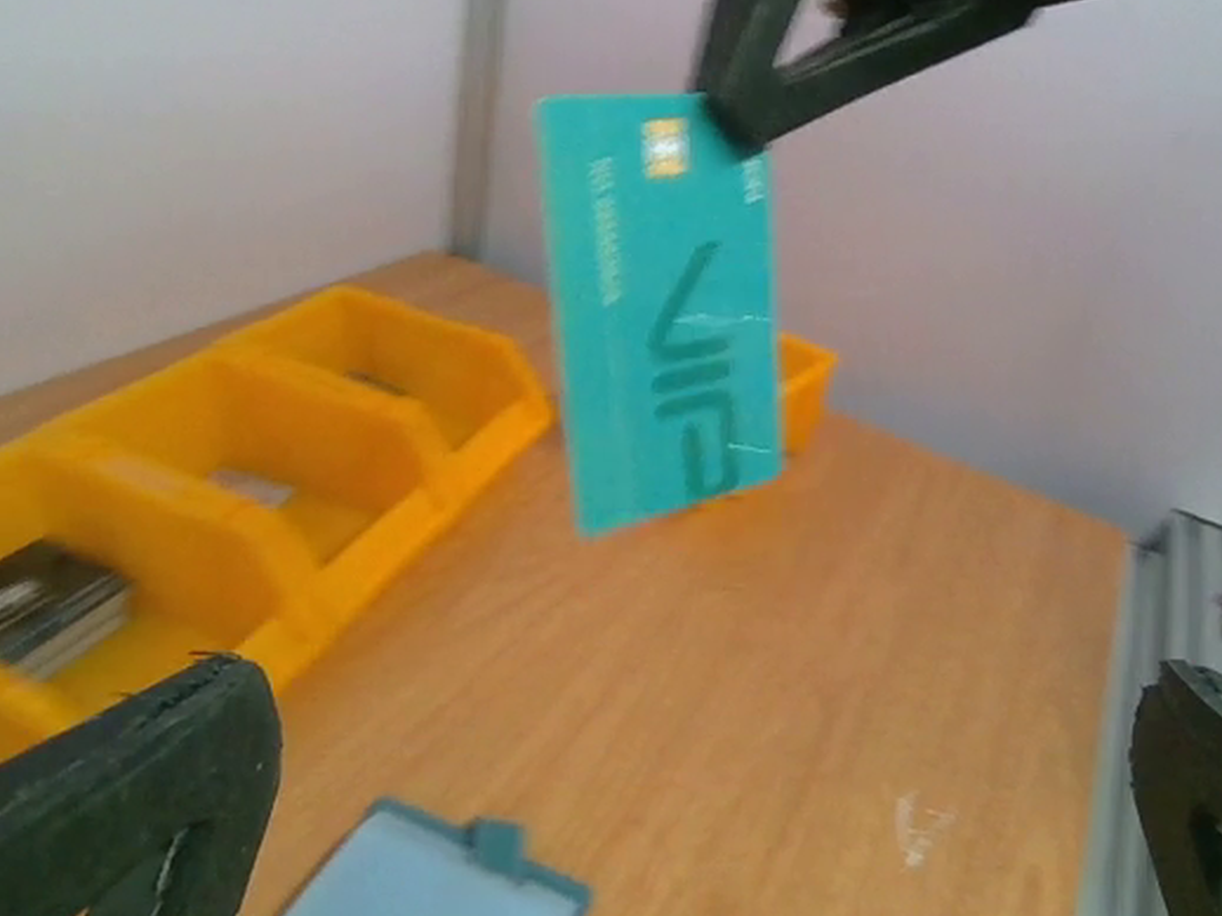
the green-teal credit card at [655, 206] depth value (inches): 7.1
